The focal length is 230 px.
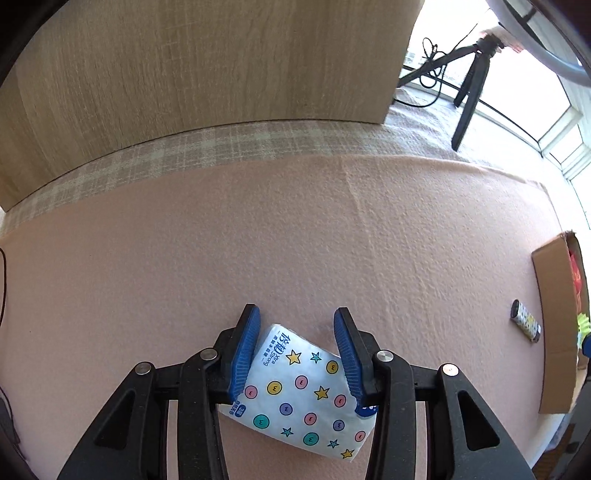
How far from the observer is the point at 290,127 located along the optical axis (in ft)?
0.597

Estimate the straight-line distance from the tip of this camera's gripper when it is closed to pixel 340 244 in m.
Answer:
0.052

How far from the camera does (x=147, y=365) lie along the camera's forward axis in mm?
65

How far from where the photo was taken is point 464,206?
183 millimetres

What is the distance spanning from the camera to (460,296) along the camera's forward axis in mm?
147

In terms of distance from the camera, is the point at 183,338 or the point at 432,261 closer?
the point at 183,338

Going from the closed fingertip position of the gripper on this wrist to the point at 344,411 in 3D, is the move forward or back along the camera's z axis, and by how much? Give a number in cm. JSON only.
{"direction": "back", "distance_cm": 4.0}

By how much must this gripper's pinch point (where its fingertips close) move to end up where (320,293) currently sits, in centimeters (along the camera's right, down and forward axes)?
(1.4, -1.0, 0.3)

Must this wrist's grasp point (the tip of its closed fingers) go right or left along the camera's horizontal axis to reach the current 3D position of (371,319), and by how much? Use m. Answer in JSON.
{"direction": "right", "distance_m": 0.046}

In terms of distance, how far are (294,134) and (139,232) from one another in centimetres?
14.7

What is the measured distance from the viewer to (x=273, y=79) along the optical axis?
0.146 meters

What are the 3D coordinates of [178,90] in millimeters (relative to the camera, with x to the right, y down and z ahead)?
(-94, -129, 128)

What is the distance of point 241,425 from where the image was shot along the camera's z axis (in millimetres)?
99

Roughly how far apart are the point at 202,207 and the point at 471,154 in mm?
345

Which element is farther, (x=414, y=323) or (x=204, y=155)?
(x=204, y=155)

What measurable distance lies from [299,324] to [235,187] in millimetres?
101

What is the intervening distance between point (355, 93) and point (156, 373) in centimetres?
24.6

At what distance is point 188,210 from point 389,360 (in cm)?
14.5

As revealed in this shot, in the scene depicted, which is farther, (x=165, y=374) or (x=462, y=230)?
(x=462, y=230)

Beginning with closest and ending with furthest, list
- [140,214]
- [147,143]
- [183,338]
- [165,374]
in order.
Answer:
[165,374]
[183,338]
[140,214]
[147,143]

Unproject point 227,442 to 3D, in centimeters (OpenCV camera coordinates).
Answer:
(-4.1, 11.1, 9.3)

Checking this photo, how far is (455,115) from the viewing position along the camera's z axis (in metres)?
0.275

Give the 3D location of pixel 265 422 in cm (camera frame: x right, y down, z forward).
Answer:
(-1.6, 8.5, 9.0)

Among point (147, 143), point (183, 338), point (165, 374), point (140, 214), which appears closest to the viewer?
point (165, 374)

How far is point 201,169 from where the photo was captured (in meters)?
0.153

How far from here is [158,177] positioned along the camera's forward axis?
0.147 metres

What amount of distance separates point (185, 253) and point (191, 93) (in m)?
0.129
